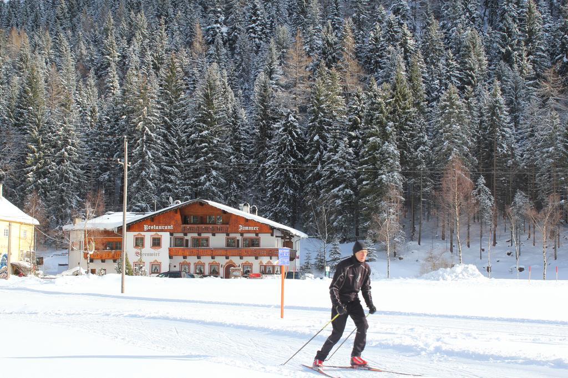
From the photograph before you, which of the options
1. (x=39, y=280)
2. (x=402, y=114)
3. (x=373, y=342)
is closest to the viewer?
(x=373, y=342)

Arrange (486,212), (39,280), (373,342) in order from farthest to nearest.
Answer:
(486,212), (39,280), (373,342)

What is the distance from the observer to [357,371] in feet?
26.1

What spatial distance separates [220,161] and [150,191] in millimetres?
8911

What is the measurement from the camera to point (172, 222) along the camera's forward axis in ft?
159

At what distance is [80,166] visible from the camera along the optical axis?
218 feet

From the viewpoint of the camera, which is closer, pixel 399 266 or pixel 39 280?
pixel 39 280

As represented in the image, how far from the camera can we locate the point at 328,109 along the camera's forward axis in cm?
5975

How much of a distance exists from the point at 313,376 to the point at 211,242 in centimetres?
4220

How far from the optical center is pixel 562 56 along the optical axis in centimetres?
7556

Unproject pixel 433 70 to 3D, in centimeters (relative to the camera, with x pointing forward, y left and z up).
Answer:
(7506, -2145, 1696)

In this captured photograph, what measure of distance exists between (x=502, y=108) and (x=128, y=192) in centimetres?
4363

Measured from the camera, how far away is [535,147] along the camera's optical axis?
58406 mm

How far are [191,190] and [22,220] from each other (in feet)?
60.2

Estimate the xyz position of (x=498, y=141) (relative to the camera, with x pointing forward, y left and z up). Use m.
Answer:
(58.25, -23.88, 5.25)

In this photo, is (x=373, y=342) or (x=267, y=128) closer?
(x=373, y=342)

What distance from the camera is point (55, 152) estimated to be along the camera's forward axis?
64125 mm

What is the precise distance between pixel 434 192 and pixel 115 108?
43155mm

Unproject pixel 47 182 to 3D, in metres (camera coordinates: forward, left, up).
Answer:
(62.56, 28.30, 0.80)

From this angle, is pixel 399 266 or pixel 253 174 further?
pixel 253 174

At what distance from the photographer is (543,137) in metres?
55.6

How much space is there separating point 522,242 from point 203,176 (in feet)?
115

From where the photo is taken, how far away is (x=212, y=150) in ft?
203
